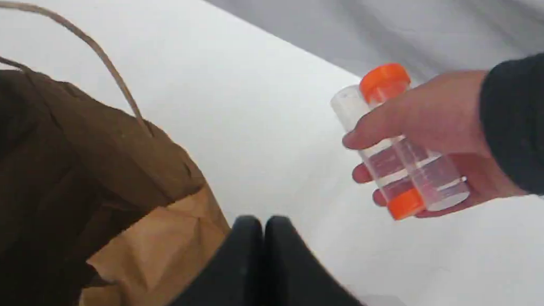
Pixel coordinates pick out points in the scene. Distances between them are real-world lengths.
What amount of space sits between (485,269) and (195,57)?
0.437 metres

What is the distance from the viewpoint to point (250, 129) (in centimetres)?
57.8

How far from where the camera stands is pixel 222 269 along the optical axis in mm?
88

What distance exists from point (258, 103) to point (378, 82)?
278 mm

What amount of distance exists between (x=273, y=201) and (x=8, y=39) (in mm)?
527

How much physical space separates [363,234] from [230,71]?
28.1cm

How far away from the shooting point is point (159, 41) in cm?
68.4

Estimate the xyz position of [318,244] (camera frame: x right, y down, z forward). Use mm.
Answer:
(47, 93, 490)

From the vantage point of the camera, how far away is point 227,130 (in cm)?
58.3

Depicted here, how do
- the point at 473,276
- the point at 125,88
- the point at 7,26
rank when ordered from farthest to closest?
the point at 7,26 → the point at 125,88 → the point at 473,276

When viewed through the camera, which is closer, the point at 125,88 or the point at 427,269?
the point at 427,269

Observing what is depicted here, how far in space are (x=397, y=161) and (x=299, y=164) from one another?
9.21 inches

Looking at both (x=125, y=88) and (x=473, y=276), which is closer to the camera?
(x=473, y=276)

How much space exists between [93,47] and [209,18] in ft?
0.579

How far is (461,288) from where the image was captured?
446 mm

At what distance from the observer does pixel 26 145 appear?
37.9 centimetres

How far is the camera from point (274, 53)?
24.95 inches

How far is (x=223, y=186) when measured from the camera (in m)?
0.544

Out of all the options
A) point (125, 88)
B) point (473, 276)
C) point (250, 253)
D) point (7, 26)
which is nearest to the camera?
point (250, 253)

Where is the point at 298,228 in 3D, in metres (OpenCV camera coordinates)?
(0.028, 0.079, 0.502)

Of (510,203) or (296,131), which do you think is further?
(296,131)

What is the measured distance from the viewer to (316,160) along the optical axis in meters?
0.539

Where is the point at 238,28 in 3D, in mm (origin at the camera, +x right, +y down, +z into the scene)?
(-48, -177, 671)
